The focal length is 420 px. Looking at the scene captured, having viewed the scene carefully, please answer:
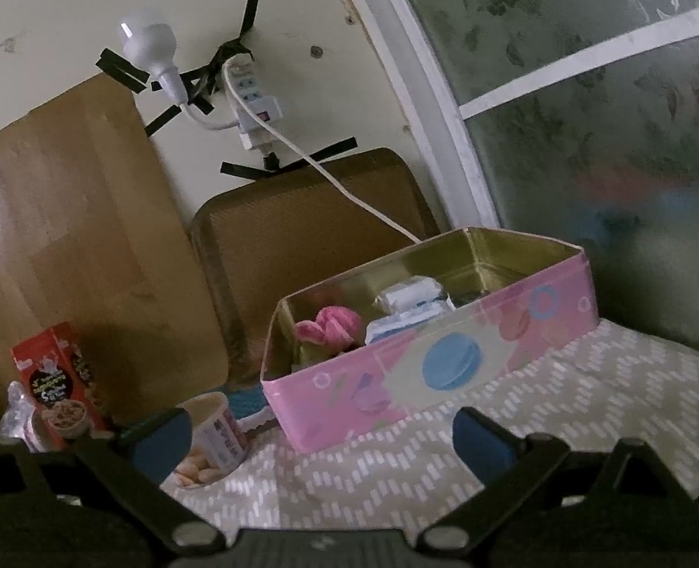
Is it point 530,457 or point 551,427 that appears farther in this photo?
point 551,427

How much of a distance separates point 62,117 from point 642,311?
0.863 metres

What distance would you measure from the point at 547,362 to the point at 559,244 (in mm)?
120

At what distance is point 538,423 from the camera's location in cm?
24.7

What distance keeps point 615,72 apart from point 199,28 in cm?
60.2

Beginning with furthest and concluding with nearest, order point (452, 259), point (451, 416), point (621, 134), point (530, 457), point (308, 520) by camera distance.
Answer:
point (452, 259) > point (621, 134) > point (451, 416) > point (308, 520) > point (530, 457)

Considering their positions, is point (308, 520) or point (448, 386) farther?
point (448, 386)

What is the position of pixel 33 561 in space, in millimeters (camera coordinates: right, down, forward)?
(-43, 38, 37)

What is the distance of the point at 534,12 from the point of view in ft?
1.234

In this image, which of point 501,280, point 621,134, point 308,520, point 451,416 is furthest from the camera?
point 501,280

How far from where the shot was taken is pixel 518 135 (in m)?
0.517

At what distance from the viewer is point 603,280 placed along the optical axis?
475 millimetres

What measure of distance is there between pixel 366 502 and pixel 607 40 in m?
0.453

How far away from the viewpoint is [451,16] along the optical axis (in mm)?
511

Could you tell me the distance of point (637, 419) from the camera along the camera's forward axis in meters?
0.208

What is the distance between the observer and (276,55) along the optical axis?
2.018 ft

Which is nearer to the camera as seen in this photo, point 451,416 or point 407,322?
point 451,416

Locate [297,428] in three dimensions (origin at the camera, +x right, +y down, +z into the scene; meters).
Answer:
(-0.038, 0.109, 0.306)

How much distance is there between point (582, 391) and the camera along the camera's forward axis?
257 millimetres

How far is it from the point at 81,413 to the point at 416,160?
0.647 m

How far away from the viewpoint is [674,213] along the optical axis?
0.330m

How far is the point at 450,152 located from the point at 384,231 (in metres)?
0.178

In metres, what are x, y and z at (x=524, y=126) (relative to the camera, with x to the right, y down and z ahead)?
(0.231, -0.208, 0.499)
